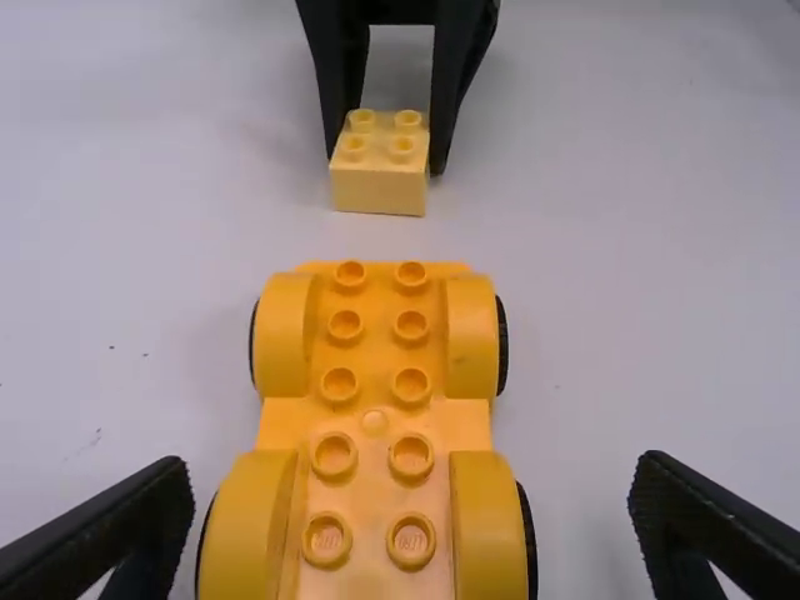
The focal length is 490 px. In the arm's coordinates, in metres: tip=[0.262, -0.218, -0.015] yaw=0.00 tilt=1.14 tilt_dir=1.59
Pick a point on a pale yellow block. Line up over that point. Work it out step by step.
Pale yellow block: at (379, 161)
Where the gripper would land: (414, 489)
Offset right in the picture ≈ -0.010 m
Offset up in the picture ≈ 0.105 m
Picture right, in the arm's axes = (cos(yaw), sin(yaw)) = (cos(0.00), sin(0.00)) = (1.000, 0.000)
Picture up, in the arm's axes = (-sin(yaw), cos(yaw)) = (0.000, 1.000)
Move = offset right × picture right + offset up × picture up = -0.010 × (1.000, 0.000) + 0.105 × (0.000, 1.000) = (-0.010, 0.105) m
New position = tip + move = (0.262, -0.218) + (-0.010, 0.105) = (0.252, -0.113) m
Length of the move = √((-0.010)² + 0.105²) = 0.105 m
Lined up before the move (within 0.02 m)? 0.105 ≥ 0.02, so no
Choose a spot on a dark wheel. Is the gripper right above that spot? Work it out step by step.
Dark wheel: at (504, 355)
Where the gripper would land: (414, 489)
Offset right in the picture ≈ 0.023 m
Offset up in the picture ≈ 0.033 m
Picture right, in the arm's axes = (cos(yaw), sin(yaw)) = (cos(0.00), sin(0.00)) = (1.000, 0.000)
Picture up, in the arm's axes = (-sin(yaw), cos(yaw)) = (0.000, 1.000)
Move = offset right × picture right + offset up × picture up = 0.023 × (1.000, 0.000) + 0.033 × (0.000, 1.000) = (0.023, 0.033) m
New position = tip + move = (0.262, -0.218) + (0.023, 0.033) = (0.285, -0.185) m
Length of the move = √(0.023² + 0.033²) = 0.040 m
Lined up (within 0.02 m)? 0.040 ≥ 0.02, so no
